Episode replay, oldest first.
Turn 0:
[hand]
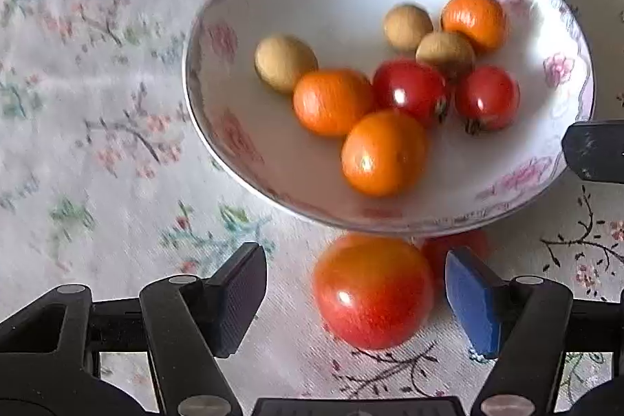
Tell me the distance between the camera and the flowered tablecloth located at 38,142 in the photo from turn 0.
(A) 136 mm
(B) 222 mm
B
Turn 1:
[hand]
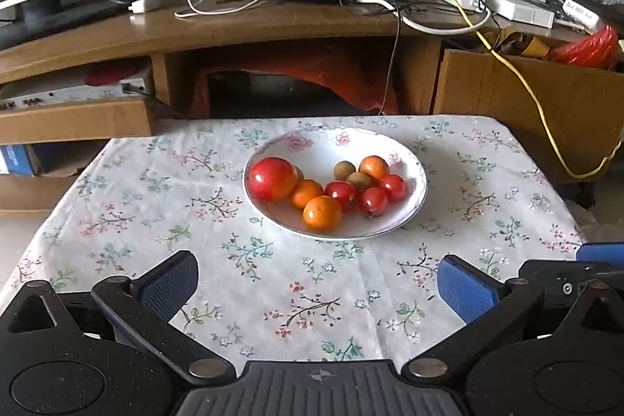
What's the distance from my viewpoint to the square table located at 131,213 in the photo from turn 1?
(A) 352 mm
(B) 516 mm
A
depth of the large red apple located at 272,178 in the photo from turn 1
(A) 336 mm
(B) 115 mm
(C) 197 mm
A
